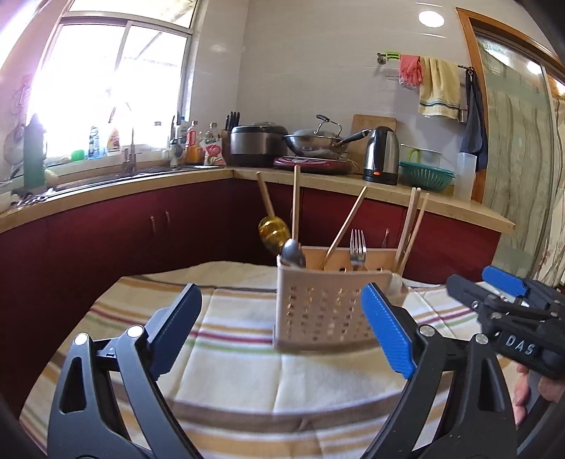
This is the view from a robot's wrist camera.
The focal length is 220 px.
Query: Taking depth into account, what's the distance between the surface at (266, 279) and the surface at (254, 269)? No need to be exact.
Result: It comes to 5 centimeters.
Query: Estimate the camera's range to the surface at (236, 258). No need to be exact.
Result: It's 107 centimeters away.
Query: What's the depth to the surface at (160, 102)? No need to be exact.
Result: Its depth is about 109 centimeters.
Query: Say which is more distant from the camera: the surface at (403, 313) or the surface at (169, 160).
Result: Farther: the surface at (169, 160)
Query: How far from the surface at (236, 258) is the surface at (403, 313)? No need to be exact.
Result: It comes to 103 centimeters.
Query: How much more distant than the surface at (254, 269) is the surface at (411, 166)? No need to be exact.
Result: Roughly 27 centimeters farther from the camera.
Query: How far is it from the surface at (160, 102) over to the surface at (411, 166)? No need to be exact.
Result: About 150 centimeters.
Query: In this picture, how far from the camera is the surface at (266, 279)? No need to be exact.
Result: The camera is 48 centimeters from the surface at (266, 279).
